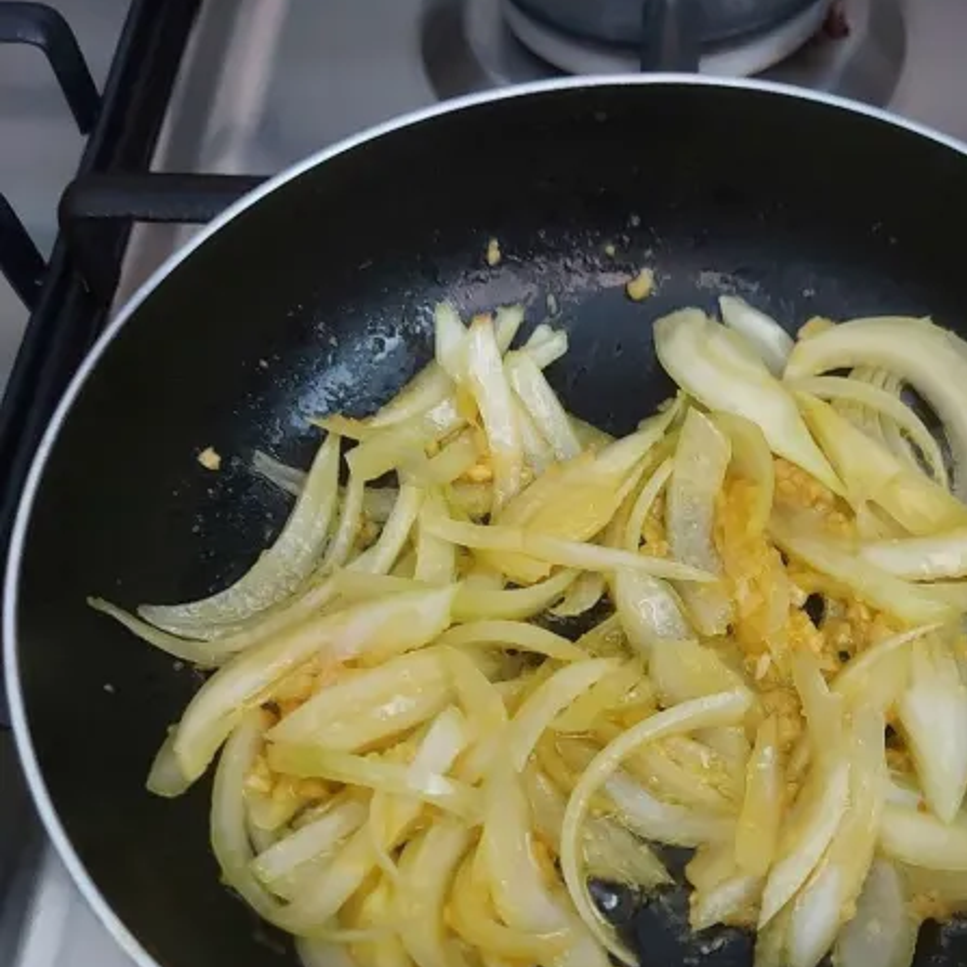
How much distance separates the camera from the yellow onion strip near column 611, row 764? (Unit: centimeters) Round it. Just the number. 38
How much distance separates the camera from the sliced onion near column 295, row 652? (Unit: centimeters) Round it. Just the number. 39
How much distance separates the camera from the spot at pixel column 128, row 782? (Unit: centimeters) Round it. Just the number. 38
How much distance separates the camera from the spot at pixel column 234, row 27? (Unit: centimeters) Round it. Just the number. 48
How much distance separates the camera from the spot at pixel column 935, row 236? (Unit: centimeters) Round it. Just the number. 43
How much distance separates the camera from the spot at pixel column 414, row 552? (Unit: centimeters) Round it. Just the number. 41
